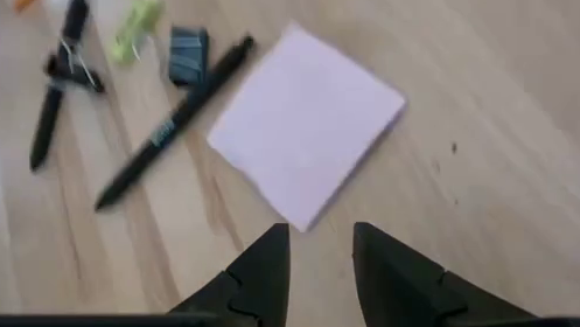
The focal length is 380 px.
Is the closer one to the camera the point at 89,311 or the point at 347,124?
the point at 347,124

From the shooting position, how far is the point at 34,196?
27.6cm

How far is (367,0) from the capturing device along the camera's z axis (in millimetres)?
183

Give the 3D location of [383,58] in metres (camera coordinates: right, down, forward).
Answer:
(0.042, -0.047, 0.174)

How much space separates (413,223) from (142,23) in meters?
0.211

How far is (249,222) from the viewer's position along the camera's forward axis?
0.189 metres

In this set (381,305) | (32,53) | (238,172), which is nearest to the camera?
(381,305)

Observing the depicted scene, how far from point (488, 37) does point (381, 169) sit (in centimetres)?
6.8

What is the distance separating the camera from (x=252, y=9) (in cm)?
21.4

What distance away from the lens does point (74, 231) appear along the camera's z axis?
248 mm

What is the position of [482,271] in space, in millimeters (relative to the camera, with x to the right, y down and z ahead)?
(71, 40, 140)

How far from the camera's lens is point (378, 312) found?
3.27 inches

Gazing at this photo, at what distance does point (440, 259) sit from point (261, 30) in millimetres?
146

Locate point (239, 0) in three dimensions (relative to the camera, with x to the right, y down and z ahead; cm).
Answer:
(-2.9, -9.4, 22.0)

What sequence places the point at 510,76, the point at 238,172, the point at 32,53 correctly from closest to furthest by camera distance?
the point at 510,76
the point at 238,172
the point at 32,53

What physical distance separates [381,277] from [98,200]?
0.206 metres

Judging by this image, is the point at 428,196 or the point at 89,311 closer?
the point at 428,196

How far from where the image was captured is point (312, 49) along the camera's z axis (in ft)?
0.613

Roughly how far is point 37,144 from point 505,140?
29.8cm

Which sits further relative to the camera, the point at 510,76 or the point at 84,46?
the point at 84,46

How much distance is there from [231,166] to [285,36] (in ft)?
0.238

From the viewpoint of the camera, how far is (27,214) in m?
0.276

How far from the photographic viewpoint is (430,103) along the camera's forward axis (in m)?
0.160
